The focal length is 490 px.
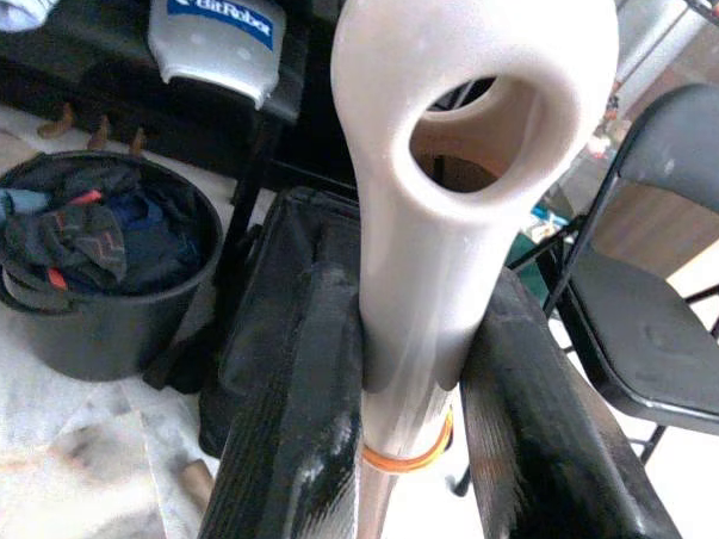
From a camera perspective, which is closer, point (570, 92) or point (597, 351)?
point (570, 92)

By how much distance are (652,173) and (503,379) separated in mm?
884

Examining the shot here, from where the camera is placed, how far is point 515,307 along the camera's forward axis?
7.6 centimetres

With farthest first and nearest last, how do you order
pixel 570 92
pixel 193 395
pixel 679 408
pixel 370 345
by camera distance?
pixel 193 395 > pixel 679 408 > pixel 370 345 > pixel 570 92

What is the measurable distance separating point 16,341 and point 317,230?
0.530m

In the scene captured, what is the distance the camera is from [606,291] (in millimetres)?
871

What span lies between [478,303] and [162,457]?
0.822 meters

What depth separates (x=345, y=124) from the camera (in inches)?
2.47

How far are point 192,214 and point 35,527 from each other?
1.550 feet

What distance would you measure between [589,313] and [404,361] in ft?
2.673

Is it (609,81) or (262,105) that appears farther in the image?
(262,105)

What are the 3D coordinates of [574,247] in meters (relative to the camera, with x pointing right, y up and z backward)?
(0.368, 0.038, -0.820)

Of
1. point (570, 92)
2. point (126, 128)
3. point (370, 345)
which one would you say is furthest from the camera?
point (126, 128)

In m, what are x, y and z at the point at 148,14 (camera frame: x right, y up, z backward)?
(-0.285, 0.344, -0.661)

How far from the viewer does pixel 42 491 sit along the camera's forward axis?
67.4 cm

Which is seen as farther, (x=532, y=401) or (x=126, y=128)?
(x=126, y=128)

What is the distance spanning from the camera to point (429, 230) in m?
0.061

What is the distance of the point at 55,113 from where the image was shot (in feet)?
3.440

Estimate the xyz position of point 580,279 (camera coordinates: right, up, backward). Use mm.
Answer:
(394, -18, -854)

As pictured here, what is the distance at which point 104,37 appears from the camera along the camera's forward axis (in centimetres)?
61.2

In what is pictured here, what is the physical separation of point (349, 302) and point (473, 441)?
0.102 ft

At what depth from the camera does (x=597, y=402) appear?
0.061 meters

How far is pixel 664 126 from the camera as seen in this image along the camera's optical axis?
0.762 m
